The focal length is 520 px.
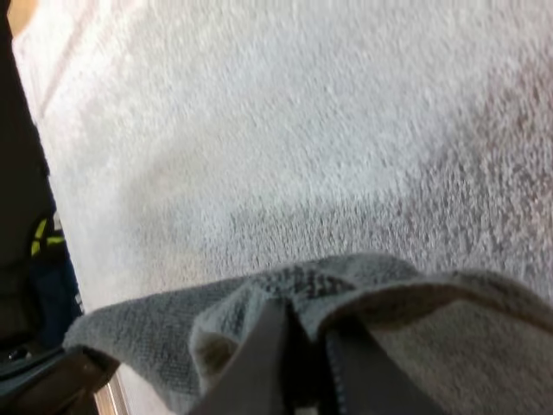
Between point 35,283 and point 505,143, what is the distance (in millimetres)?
1127

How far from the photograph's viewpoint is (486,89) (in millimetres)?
201

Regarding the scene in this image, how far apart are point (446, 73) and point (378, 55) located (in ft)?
0.118

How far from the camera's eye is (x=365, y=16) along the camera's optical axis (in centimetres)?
23.7

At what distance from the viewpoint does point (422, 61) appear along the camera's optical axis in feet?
0.721

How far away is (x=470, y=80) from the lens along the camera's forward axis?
0.206m

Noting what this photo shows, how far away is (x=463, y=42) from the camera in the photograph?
0.673 ft

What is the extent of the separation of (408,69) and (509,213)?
2.88 inches

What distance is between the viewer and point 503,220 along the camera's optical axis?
21.0 centimetres

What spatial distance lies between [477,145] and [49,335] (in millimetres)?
1183

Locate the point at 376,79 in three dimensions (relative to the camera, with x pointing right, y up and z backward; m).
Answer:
(0.042, 0.062, -0.239)

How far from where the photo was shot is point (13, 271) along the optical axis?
1098 mm

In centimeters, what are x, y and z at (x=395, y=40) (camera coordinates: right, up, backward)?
(4.8, 7.6, -22.8)

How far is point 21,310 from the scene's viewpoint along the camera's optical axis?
3.727 ft

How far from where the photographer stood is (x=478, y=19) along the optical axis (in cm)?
19.9

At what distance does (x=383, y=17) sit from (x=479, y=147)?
0.071 meters

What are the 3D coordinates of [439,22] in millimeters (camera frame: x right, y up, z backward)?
(62, 77, -211)

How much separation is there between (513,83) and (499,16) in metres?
0.025
